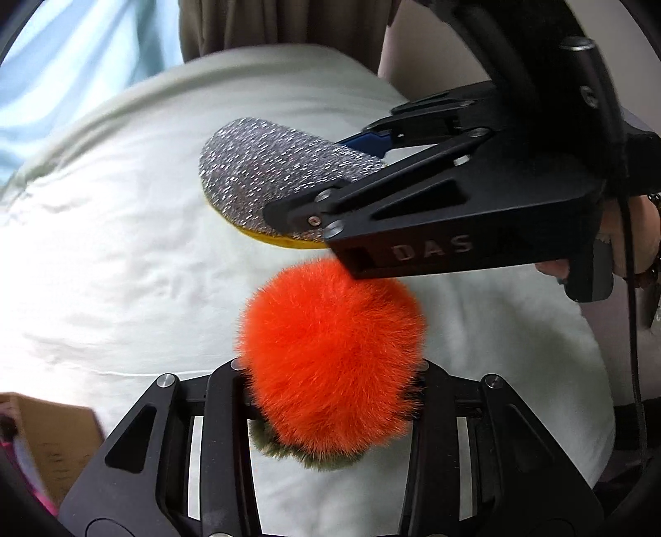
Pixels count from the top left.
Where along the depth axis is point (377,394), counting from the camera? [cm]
6.4 centimetres.
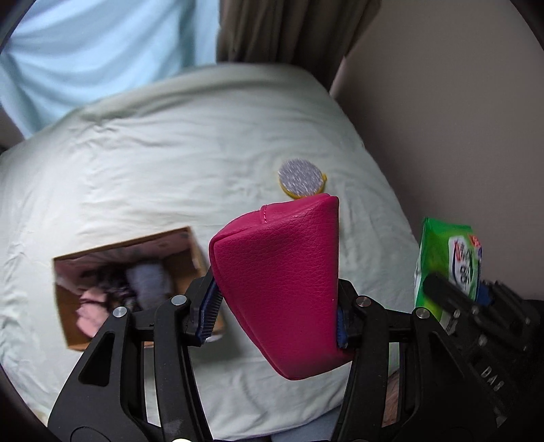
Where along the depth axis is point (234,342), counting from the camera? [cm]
33.3 centimetres.
